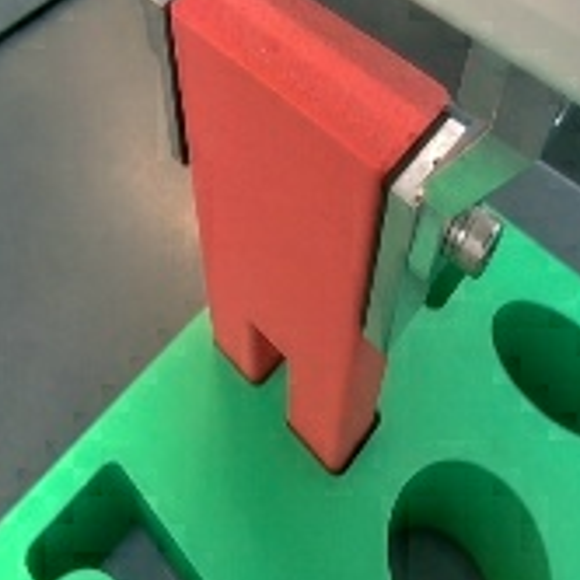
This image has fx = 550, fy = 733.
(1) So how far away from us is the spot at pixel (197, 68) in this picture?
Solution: 12.5 cm
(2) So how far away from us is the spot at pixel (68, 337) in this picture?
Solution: 26.4 cm
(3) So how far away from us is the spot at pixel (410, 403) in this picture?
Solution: 20.0 cm
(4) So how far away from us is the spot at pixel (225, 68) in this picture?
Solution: 11.8 cm
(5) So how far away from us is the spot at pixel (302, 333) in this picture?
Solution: 14.9 cm
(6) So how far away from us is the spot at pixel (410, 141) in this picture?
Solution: 10.3 cm
